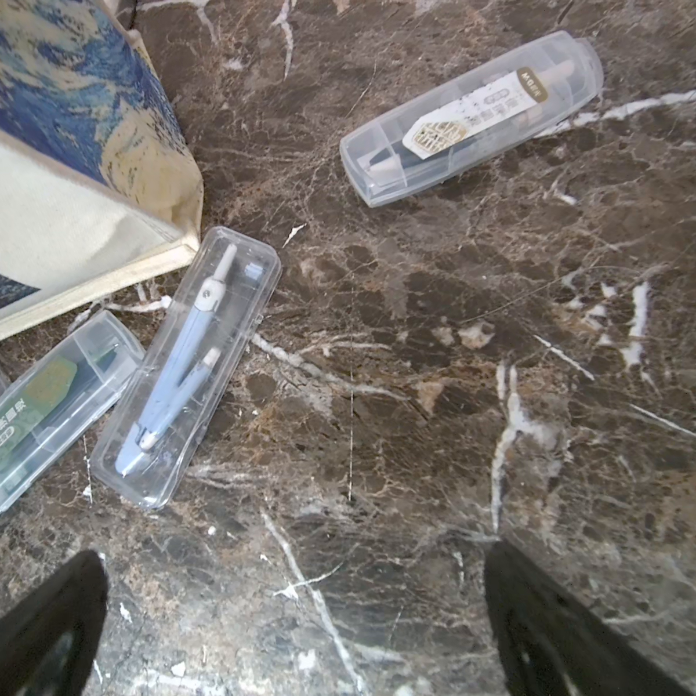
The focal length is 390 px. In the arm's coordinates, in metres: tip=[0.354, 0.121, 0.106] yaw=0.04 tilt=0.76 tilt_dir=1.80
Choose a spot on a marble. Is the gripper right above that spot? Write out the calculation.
Marble: at (567, 334)
Spot straight below the gripper: (331, 519)
Error right in the picture ≈ 0.114 m
Error up in the picture ≈ 0.079 m
Picture right, in the arm's axes = (cos(yaw), sin(yaw)) = (cos(0.04), sin(0.04)) = (0.999, 0.040)
Picture up, in the arm's axes = (-sin(yaw), cos(yaw)) = (-0.040, 0.999)
Move = error right × picture right + error up × picture up = 0.114 × (0.999, 0.040) + 0.079 × (-0.040, 0.999) = (0.111, 0.083) m
Goal = tip + move = (0.354, 0.121) + (0.111, 0.083) = (0.465, 0.204) m
Length of the move = √(0.111² + 0.083²) = 0.139 m
Lined up (within 0.02 m)? 0.139 ≥ 0.02, so no
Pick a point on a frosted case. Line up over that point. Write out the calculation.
Frosted case: at (72, 385)
Spot straight below the gripper: (331, 519)
Error right in the picture ≈ -0.136 m
Error up in the picture ≈ 0.060 m
Picture right, in the arm's axes = (cos(yaw), sin(yaw)) = (cos(0.04), sin(0.04)) = (0.999, 0.040)
Picture up, in the arm's axes = (-sin(yaw), cos(yaw)) = (-0.040, 0.999)
Move = error right × picture right + error up × picture up = -0.136 × (0.999, 0.040) + 0.060 × (-0.040, 0.999) = (-0.138, 0.054) m
Goal = tip + move = (0.354, 0.121) + (-0.138, 0.054) = (0.216, 0.175) m
Length of the move = √((-0.138)² + 0.054²) = 0.148 m
Already lined up (within 0.02 m)? 0.148 ≥ 0.02, so no
